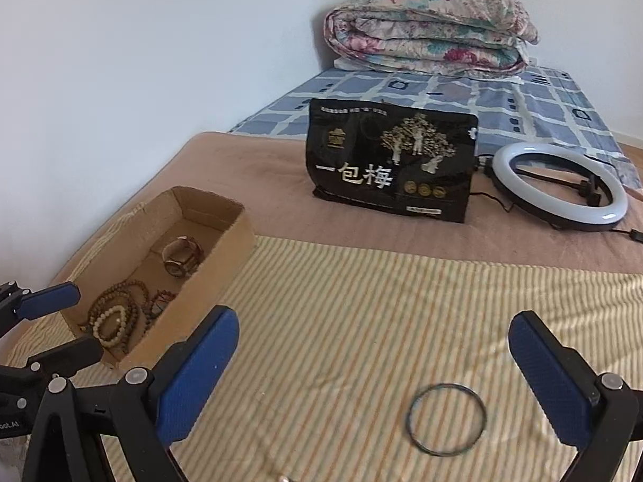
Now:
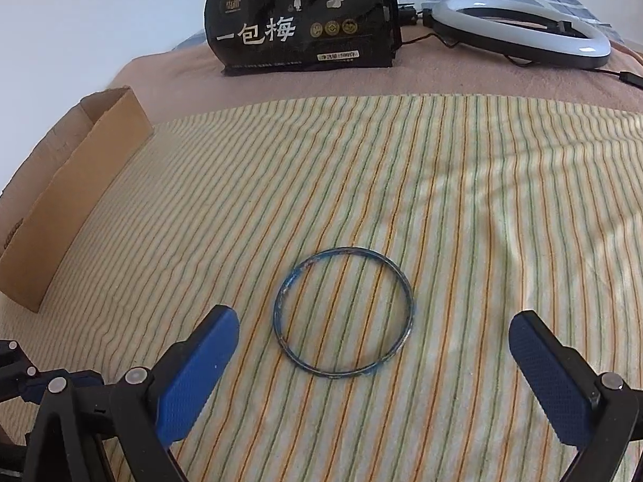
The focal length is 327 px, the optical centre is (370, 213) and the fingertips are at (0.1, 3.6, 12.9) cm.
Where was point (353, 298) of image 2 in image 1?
[454, 414]
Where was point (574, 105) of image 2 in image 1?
[591, 273]
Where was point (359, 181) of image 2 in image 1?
[452, 337]
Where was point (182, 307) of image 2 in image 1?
[334, 415]
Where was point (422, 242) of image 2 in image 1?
[491, 381]
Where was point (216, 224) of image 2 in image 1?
[351, 356]
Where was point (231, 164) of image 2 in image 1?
[352, 305]
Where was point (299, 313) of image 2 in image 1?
[422, 421]
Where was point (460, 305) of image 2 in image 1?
[510, 417]
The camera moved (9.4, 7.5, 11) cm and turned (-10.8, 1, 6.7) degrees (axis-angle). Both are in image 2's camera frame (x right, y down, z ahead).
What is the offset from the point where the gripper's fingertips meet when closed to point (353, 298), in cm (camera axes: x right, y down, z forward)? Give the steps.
In image 1: (454, 414)
Lens distortion: too large to triangulate
Estimated depth ≈ 15.8 cm
Right of the camera = (x − centre x) × depth / focal length = (353 − 370) × 15.8 / 327 = -0.8 cm
Down from the camera = (y − centre y) × depth / focal length = (298 − 213) × 15.8 / 327 = 4.1 cm
Offset = (right, down, depth) − fingertips = (-0.8, 4.1, 15.8) − (0.1, 3.6, 12.9) = (-0.9, 0.5, 2.9) cm
Would closing now pinch that exact spot? no
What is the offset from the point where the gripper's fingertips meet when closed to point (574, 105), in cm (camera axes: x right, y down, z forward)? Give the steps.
In image 1: (591, 273)
Lens distortion: too large to triangulate
Estimated depth ≈ 24.1 cm
Right of the camera ≈ 18.4 cm
Down from the camera ≈ -9.8 cm
Offset = (right, down, depth) − fingertips = (18.4, -9.8, 24.1) − (0.1, 3.6, 12.9) = (18.3, -13.4, 11.2) cm
Would closing now pinch that exact spot? no
